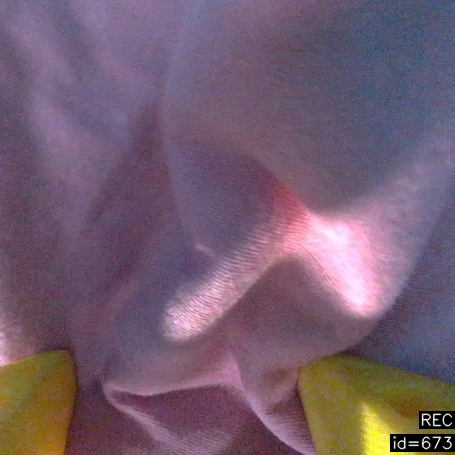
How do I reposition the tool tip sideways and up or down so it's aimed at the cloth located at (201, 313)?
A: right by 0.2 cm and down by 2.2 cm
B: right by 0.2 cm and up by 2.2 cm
B
